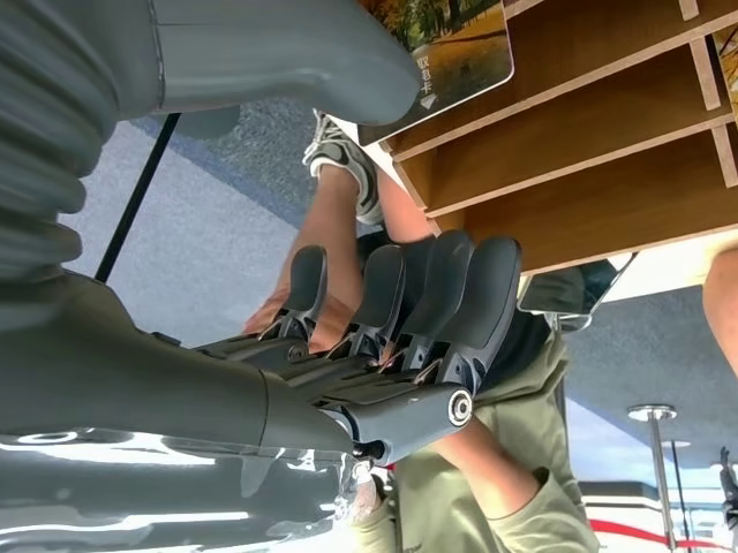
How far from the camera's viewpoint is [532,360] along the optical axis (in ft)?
2.397

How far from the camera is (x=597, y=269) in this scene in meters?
0.400

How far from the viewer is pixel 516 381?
2.399ft

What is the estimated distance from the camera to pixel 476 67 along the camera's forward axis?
0.426ft

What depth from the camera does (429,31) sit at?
0.137m

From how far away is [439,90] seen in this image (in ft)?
0.444

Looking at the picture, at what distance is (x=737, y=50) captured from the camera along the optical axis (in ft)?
0.392

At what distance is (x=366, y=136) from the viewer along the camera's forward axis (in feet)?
0.509

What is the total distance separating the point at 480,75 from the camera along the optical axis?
0.129 metres
